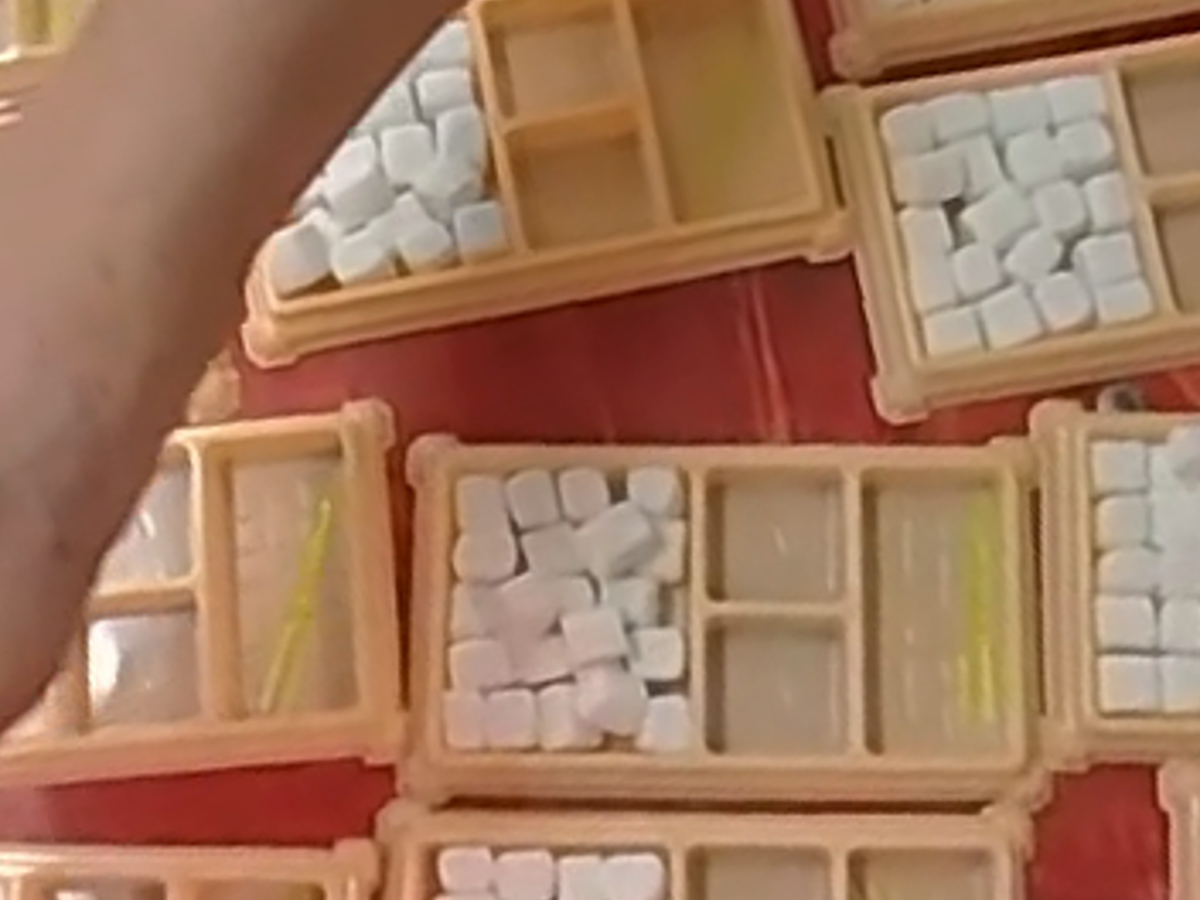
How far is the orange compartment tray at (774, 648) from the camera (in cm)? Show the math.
Edge pixels: (410, 624), (1042, 628)
Physical size ≈ 13.7 cm
Apparent size = √((1042 − 410)² + (628 − 624)²) = 632 px
Focal length ≈ 1920 px
Depth = focal length × physical size / apparent size = 1920 × 13.7 / 632 = 41.6 cm
